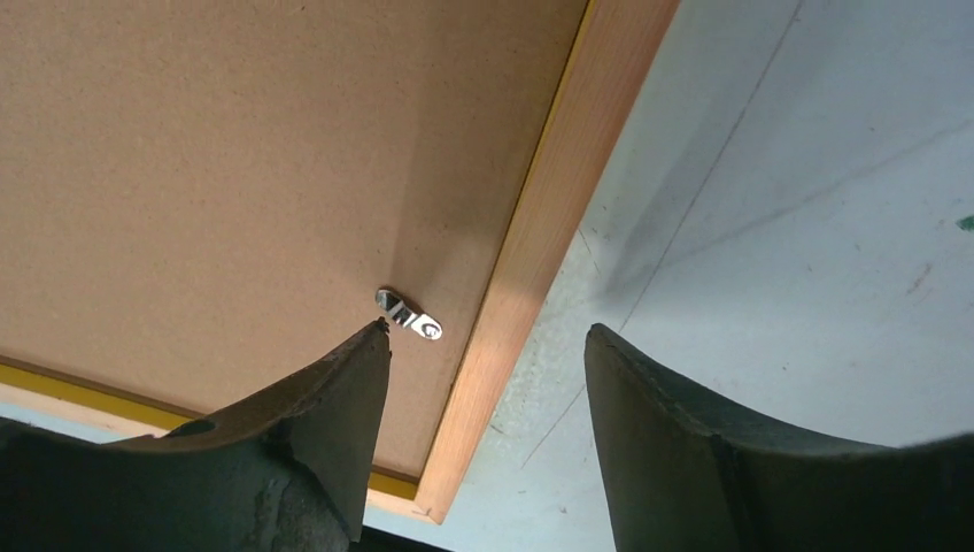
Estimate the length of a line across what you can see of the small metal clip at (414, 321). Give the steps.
True size: about 2.4 cm
Endpoints: (376, 294), (438, 338)
Size in the image = sqrt((438 - 376)^2 + (338 - 294)^2) = 76 px
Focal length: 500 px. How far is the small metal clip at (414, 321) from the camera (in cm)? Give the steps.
Distance = focal length * true size / size in the image = 500 * 2.4 / 76 = 15.8 cm
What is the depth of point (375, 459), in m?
0.203
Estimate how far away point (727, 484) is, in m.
0.061
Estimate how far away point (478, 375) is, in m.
0.159
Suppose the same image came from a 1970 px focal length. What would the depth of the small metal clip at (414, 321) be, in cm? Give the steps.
Distance = focal length * true size / size in the image = 1970 * 2.4 / 76 = 62.2 cm
